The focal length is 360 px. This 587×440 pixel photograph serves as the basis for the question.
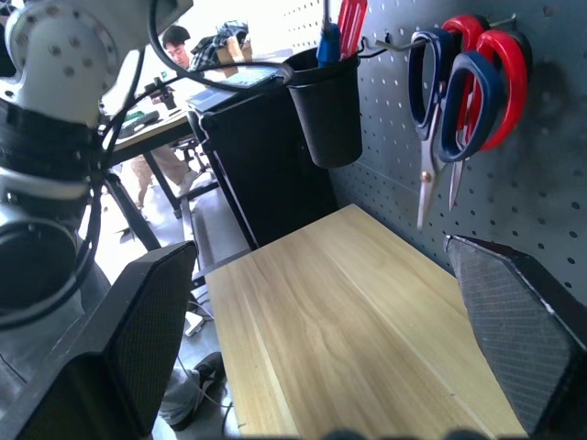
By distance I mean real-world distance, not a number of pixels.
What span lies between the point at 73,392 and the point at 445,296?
1.365 ft

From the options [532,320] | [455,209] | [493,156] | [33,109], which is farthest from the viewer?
[455,209]

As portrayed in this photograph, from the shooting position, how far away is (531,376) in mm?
69

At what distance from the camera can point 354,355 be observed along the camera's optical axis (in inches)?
15.19

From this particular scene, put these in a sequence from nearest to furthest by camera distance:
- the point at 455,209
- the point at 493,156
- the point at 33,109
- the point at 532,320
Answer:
the point at 532,320 < the point at 33,109 < the point at 493,156 < the point at 455,209

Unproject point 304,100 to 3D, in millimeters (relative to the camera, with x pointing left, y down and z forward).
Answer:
(-16, -117, 353)

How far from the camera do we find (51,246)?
0.244 m

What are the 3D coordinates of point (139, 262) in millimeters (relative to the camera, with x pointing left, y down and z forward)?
(34, 10, 82)

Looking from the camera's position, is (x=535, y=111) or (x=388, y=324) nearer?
(x=535, y=111)

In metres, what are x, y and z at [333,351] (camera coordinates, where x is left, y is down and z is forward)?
(-0.050, 0.146, 0.400)

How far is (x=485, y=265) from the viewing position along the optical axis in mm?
85

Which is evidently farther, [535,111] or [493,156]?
[493,156]

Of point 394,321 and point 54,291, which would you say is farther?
point 394,321

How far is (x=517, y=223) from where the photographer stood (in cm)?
29.8

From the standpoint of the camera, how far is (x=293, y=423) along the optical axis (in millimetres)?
345

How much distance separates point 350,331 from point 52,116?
13.75 inches

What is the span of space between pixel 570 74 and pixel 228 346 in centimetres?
43.0

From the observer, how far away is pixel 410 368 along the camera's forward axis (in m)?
0.351

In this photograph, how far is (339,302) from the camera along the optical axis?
46.0 centimetres

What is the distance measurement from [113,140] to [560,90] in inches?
11.77

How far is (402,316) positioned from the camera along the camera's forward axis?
40.6cm

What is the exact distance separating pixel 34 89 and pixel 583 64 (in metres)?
0.314
